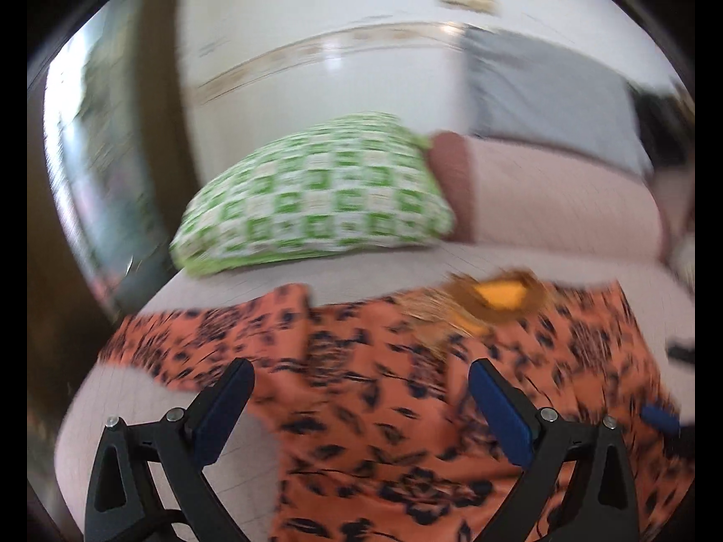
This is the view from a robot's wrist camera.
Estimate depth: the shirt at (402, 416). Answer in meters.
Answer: approximately 0.199 m
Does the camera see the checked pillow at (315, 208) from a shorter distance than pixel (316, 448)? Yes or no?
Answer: no
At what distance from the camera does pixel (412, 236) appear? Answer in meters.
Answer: approximately 0.401 m
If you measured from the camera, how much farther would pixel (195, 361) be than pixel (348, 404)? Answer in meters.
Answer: approximately 0.053 m
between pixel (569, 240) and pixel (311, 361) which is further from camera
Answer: pixel (569, 240)
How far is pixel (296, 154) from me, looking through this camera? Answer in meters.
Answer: approximately 0.398 m
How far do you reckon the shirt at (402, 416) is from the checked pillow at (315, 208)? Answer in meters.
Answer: approximately 0.310 m
